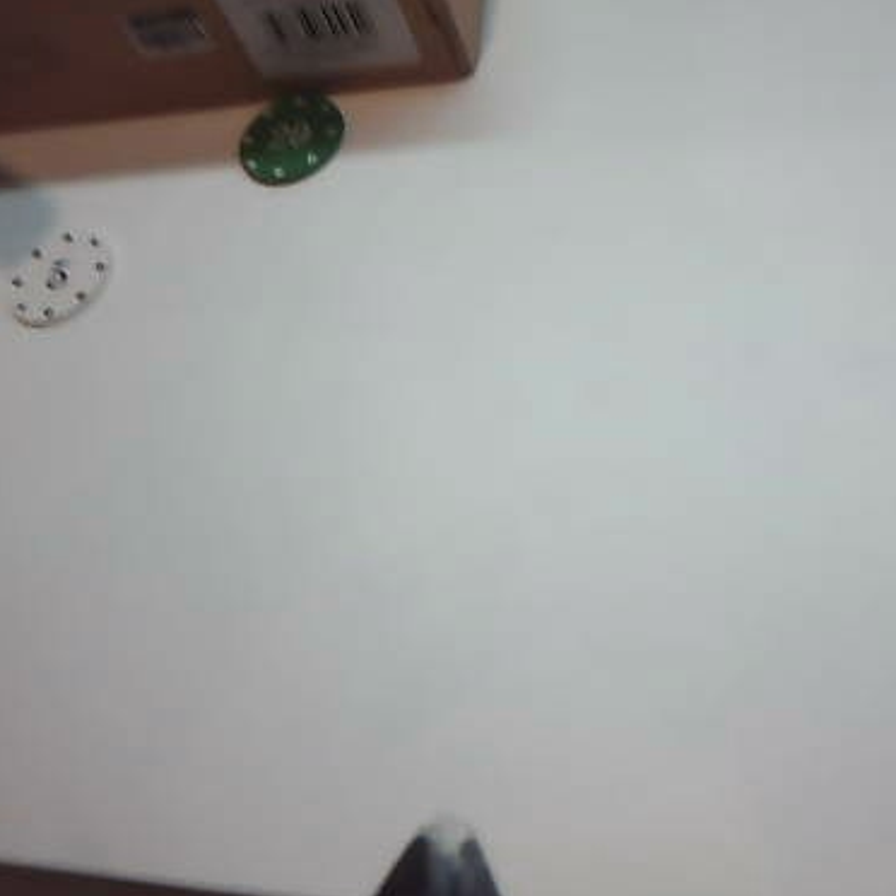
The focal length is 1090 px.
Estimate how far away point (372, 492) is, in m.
0.305
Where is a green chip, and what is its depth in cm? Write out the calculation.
Pixel: (299, 131)
Endpoints: (251, 174), (333, 103)
Apparent size = √((333 - 251)² + (174 - 103)²) = 108 px
Actual size ≈ 3.8 cm
Depth = focal length × actual size / apparent size = 1090 × 3.8 / 108 = 38.4 cm
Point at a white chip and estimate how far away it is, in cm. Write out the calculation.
Pixel: (63, 275)
Endpoints: (13, 306), (106, 250)
Apparent size = √((106 - 13)² + (306 - 250)²) = 109 px
Actual size ≈ 3.6 cm
Depth = focal length × actual size / apparent size = 1090 × 3.6 / 109 = 36.0 cm
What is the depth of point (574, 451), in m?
0.296
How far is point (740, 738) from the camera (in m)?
0.248
